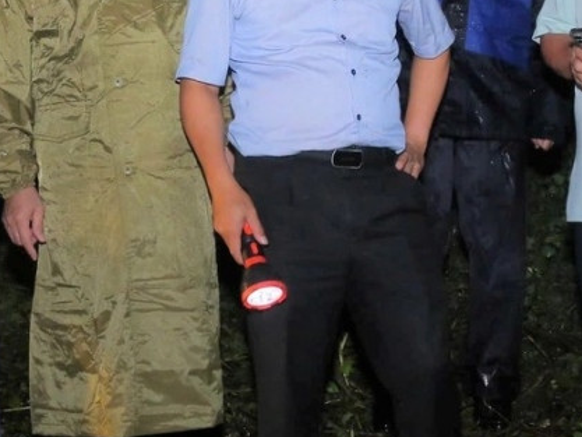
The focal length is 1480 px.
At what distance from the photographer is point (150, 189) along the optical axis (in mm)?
3974

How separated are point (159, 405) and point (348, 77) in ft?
3.43

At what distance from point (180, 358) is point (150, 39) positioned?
0.87 metres

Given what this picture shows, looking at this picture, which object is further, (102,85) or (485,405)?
(485,405)

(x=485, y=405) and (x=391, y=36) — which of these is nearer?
(x=391, y=36)

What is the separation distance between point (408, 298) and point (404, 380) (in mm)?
216

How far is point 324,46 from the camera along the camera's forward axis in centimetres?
374

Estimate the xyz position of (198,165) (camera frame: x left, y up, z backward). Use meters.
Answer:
(0.25, 0.15, -4.04)

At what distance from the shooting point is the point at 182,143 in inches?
157

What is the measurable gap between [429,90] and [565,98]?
93 centimetres

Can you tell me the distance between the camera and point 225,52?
372 cm

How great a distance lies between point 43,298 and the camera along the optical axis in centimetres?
403

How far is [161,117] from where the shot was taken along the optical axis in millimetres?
3948

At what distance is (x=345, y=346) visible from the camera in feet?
18.5

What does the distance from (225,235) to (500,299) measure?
1.52m

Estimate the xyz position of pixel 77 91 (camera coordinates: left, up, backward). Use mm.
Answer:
(573, 341, -3931)

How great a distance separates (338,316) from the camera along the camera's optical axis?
3.81 meters

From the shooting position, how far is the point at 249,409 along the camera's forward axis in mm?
5469

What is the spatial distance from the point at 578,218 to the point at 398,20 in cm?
71

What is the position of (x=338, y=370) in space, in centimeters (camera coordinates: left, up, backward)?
(-17, -56, -544)
